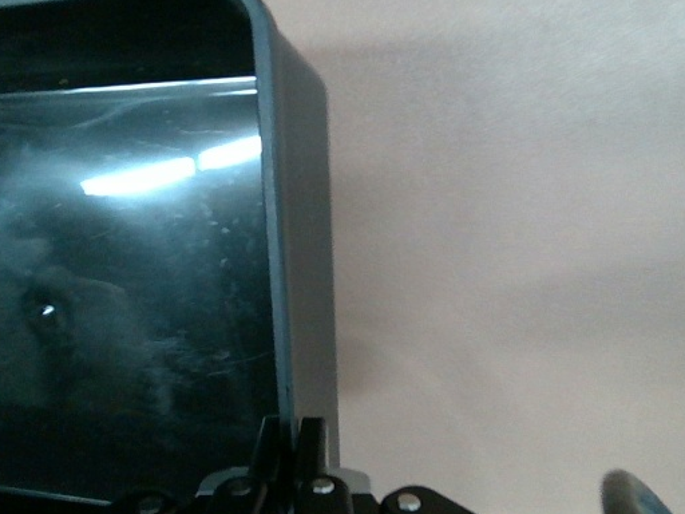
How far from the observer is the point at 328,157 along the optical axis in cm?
17.1

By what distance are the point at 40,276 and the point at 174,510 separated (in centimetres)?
17.9

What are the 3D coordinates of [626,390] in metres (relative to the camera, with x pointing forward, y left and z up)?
(0.275, -0.150, -0.070)

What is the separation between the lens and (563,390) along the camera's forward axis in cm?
27.8

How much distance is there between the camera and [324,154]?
16.7 cm

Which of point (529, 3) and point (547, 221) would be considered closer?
point (529, 3)

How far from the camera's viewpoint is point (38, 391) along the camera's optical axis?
26.1 centimetres

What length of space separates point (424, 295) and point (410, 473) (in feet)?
0.355

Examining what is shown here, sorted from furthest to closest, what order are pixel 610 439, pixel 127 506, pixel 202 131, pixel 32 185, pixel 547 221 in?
pixel 610 439, pixel 547 221, pixel 32 185, pixel 202 131, pixel 127 506

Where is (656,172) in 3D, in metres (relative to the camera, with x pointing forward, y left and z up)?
(0.248, -0.149, 0.040)

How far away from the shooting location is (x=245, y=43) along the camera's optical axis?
0.503 feet

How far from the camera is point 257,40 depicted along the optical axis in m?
0.108

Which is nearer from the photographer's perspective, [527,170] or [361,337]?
[527,170]

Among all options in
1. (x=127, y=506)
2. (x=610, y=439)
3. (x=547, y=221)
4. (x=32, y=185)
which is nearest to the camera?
(x=127, y=506)

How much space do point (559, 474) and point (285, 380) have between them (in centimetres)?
22.6

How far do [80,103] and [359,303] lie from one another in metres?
0.160

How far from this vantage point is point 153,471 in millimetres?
259

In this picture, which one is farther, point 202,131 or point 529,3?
point 529,3

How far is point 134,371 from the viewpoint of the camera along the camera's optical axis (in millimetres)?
248

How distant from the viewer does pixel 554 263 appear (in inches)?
10.33

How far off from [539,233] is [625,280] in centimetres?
4.9

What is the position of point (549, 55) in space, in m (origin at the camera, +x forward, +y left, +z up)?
(0.239, -0.095, 0.093)

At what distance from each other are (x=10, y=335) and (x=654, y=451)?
0.345m
